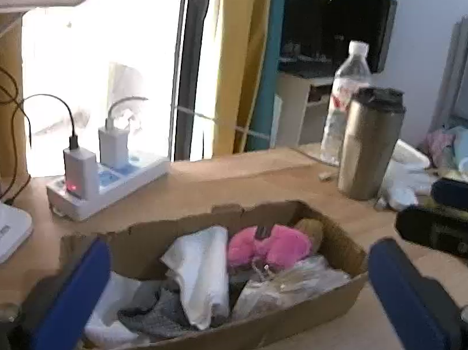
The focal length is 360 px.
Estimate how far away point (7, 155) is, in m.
0.488
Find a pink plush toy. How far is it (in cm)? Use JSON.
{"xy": [278, 247], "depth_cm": 29.9}
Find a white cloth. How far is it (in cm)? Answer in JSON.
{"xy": [195, 259], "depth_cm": 29.7}
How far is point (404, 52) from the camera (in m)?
2.006
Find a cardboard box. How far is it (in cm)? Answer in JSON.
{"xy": [137, 249], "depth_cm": 31.5}
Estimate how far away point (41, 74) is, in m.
1.830
